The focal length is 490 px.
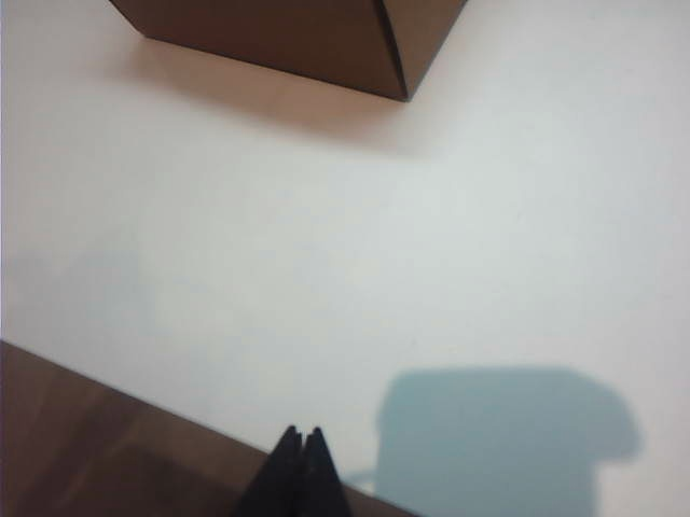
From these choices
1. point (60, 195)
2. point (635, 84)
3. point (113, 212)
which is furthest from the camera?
point (60, 195)

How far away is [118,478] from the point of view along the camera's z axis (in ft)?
0.687

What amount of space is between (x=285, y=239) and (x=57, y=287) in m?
0.134

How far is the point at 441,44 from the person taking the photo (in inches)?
9.36

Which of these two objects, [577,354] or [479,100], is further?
[479,100]

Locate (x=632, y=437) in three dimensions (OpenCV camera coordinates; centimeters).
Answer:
(8.9, 5.8, 15.7)

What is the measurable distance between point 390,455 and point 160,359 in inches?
4.54

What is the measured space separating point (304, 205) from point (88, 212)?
13.4 cm

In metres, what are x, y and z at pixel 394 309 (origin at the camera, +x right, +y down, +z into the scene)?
(0.017, 0.021, 0.198)

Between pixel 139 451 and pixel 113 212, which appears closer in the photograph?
pixel 139 451

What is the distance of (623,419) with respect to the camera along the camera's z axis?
0.159 meters

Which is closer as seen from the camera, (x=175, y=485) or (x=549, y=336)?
(x=549, y=336)

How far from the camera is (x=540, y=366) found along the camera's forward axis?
17.3cm

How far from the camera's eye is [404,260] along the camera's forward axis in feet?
0.672

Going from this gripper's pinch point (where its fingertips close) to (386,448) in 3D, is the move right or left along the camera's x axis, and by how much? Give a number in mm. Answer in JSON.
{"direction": "right", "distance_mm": 22}

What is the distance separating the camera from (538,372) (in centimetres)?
17.3

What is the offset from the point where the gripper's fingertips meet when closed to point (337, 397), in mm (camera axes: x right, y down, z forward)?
(4, 18, 97)

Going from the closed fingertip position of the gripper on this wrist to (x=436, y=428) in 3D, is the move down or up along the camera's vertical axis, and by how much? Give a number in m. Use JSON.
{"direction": "down", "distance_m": 0.025}

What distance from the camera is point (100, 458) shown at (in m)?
0.216

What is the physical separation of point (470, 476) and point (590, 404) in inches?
1.84

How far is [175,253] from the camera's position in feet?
0.808

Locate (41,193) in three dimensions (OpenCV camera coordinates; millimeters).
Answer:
(-187, -39, 298)

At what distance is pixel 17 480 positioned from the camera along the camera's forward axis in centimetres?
22.7

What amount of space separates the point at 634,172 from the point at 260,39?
7.20 inches

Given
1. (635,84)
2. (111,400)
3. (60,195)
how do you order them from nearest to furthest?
(635,84) → (111,400) → (60,195)

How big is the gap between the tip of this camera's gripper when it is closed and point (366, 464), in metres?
0.094

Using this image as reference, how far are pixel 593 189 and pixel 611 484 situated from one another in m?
0.105
